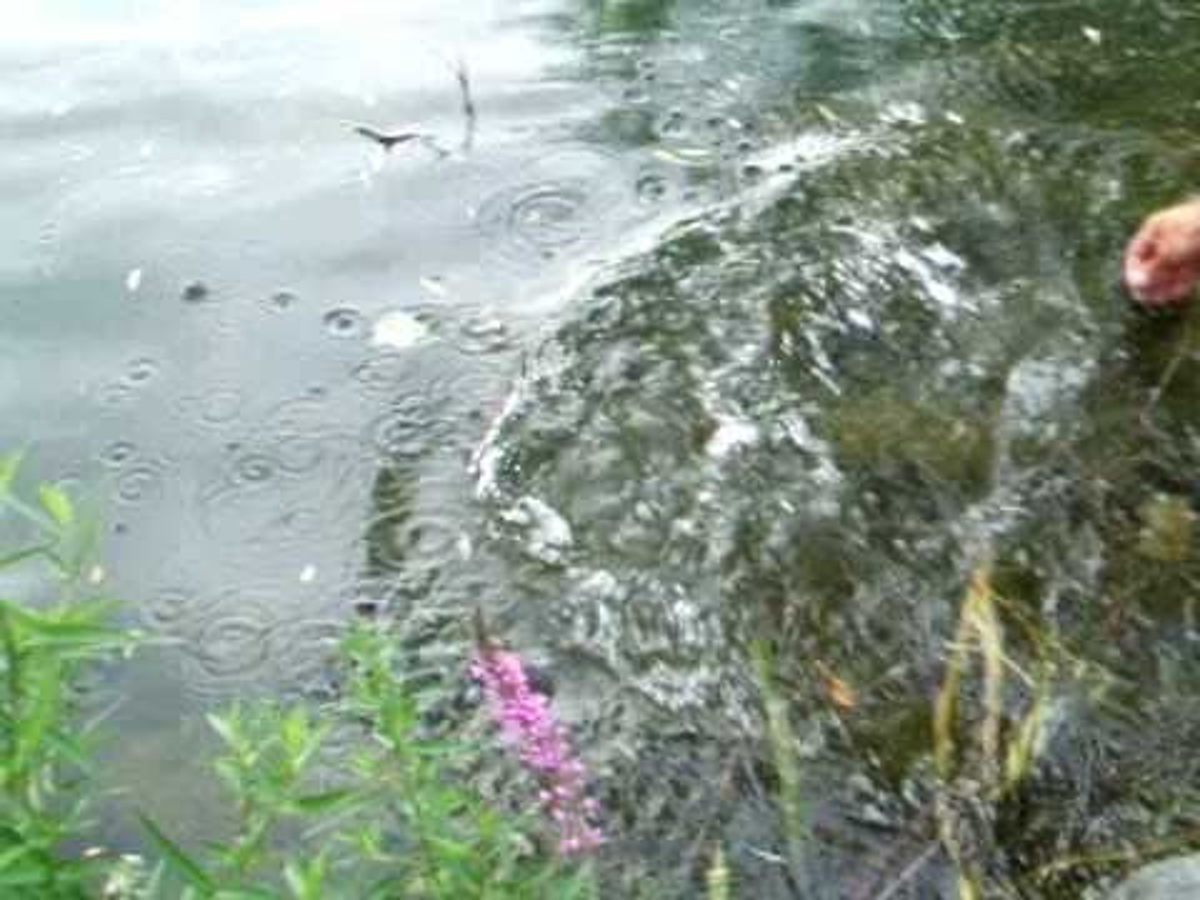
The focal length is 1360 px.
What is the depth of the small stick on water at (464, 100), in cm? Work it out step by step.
Endpoints: (462, 60), (470, 150)
Actual span ~ 34.4 cm
Span in pixels = sqrt((470 - 462)**2 + (150 - 60)**2) = 90 px
Depth = focal length * actual span / span in pixels = 1360 * 34.4 / 90 = 519.8 cm
